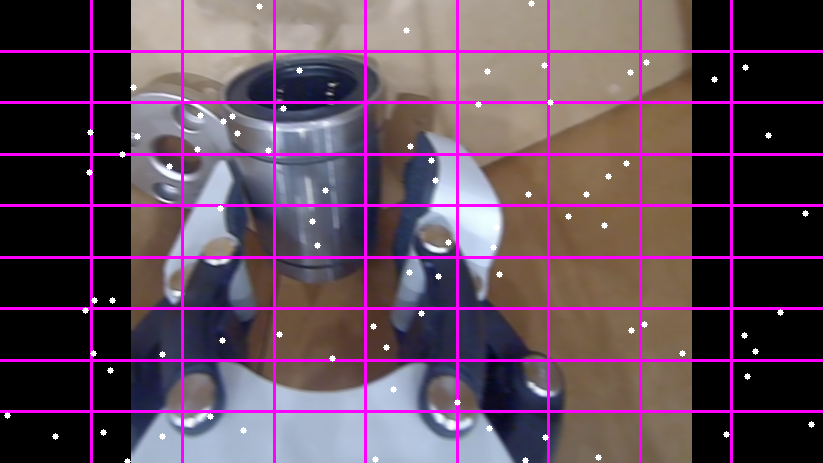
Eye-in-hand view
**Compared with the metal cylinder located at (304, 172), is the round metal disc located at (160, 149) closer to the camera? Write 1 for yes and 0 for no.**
0

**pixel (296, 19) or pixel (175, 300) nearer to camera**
Pixel (175, 300).

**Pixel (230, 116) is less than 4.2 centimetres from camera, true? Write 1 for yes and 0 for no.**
0

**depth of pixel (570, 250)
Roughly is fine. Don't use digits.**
Thirteen centimetres.

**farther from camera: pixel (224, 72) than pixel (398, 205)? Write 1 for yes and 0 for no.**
0

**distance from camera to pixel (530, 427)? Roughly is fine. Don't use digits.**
Eight centimetres.

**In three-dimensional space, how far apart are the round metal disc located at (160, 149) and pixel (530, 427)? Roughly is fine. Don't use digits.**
Fourteen centimetres.

